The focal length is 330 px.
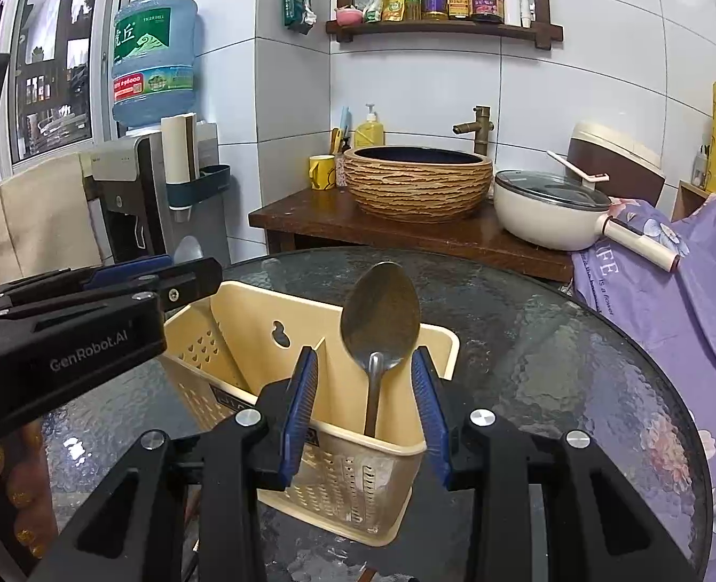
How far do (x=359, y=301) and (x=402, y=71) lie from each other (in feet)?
3.384

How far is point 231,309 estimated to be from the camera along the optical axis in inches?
7.61

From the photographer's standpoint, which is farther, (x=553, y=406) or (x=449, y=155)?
(x=449, y=155)

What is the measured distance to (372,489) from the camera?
0.409ft

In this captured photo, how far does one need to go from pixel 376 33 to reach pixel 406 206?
2.282 ft

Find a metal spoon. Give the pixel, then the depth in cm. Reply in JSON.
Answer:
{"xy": [380, 321], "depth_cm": 16.3}

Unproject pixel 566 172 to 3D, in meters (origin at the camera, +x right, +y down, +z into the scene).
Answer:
(0.600, -0.332, 0.759)

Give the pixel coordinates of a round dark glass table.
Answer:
(550, 353)

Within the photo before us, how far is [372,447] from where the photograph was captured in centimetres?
10.1

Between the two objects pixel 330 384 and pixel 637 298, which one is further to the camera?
pixel 637 298

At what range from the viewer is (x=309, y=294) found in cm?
47.7

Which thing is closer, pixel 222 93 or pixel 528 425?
pixel 528 425

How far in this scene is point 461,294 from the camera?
0.476m

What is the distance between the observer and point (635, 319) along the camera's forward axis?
454 mm

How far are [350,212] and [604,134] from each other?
704 millimetres

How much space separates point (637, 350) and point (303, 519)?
1.486 ft

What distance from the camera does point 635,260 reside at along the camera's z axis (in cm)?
46.9

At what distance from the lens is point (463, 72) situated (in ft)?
2.688

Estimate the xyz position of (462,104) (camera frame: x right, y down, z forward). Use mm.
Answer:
(329, -580, 874)
